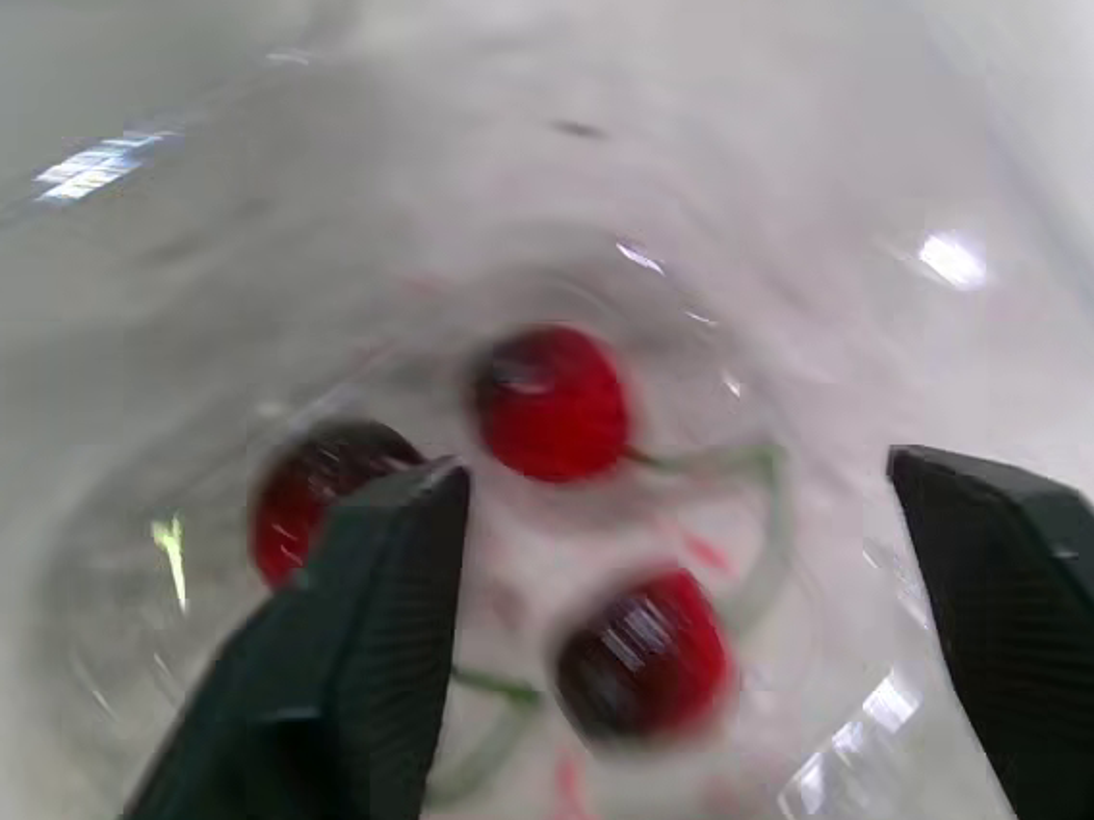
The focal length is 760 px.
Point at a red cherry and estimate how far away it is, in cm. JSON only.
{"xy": [549, 403], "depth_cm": 13.3}
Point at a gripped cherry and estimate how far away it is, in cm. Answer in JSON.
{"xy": [644, 668], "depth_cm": 12.2}
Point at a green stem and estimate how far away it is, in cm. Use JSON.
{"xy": [746, 605], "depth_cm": 14.6}
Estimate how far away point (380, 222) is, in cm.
14.3
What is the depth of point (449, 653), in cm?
9.0
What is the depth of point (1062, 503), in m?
0.07
